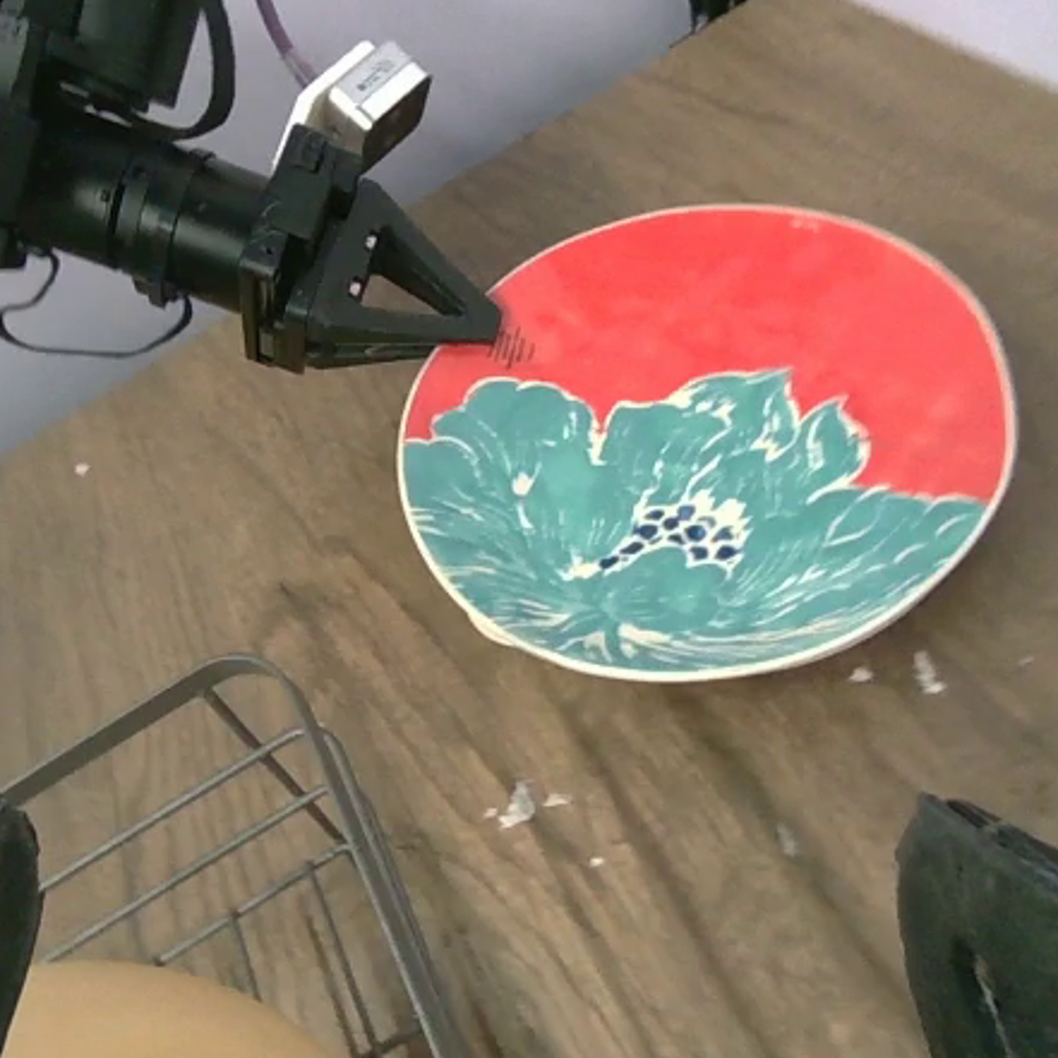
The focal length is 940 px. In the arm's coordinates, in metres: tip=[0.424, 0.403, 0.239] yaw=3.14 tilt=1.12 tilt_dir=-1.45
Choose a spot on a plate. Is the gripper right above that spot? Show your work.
Plate: pixel (728, 442)
Where the gripper would land: below the image
Error right in the image ≈ 0.052 m
Error up in the image ≈ 0.208 m
Image right, in the arm's axes = (cos(yaw), sin(yaw)) = (cos(3.14), sin(3.14)) = (-1.000, 0.002)
Image up, in the arm's axes = (-sin(yaw), cos(yaw)) = (-0.002, -1.000)
Move = error right × image right + error up × image up = 0.052 × (-1.000, 0.002) + 0.208 × (-0.002, -1.000) = (-0.052, -0.208) m
Target = tip + move = (0.424, 0.403) + (-0.052, -0.208) = (0.372, 0.195) m
Distance to move = √((-0.052)² + (-0.208)²) = 0.214 m
Lined up (within 0.02 m)? 0.214 ≥ 0.02, so no
